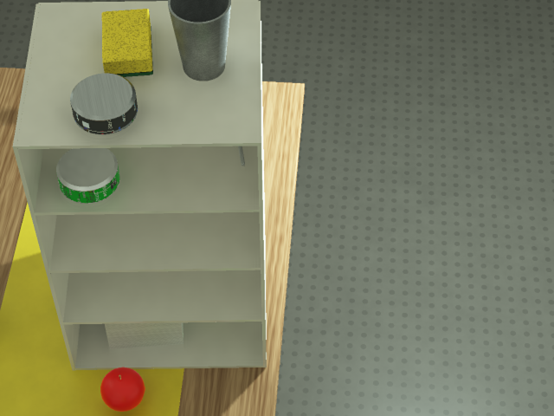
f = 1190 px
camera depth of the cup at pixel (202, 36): 1.53 m
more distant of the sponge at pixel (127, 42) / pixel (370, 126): Pixel (370, 126)
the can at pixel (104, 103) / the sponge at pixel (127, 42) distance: 0.12 m
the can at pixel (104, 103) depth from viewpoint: 1.53 m
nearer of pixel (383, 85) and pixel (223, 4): Pixel (223, 4)
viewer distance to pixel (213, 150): 1.71 m
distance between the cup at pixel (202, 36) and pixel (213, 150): 0.23 m
